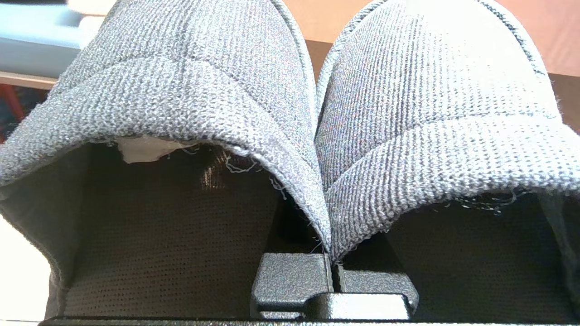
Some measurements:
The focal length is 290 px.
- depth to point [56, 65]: 674 millimeters
